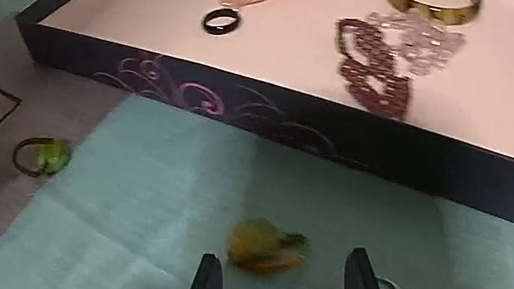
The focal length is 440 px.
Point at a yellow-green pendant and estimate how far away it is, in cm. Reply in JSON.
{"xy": [264, 247], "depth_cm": 13.9}
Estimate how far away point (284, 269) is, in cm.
14.0
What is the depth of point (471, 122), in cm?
18.0
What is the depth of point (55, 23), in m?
0.237
